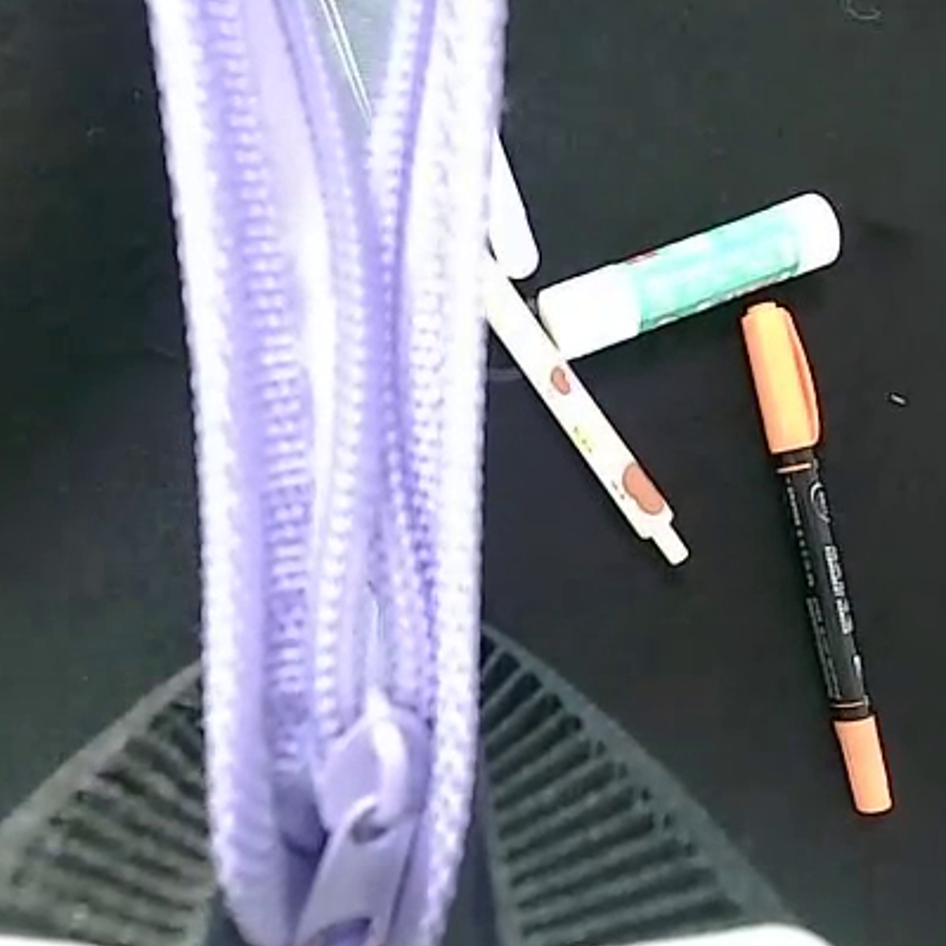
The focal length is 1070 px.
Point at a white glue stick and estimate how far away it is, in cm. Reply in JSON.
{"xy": [696, 275], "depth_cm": 27.9}
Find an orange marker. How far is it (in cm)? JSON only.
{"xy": [819, 561], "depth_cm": 28.9}
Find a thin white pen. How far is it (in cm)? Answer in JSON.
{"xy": [587, 415], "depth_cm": 28.4}
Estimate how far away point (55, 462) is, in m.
0.273
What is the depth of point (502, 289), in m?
0.285
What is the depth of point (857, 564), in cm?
29.5
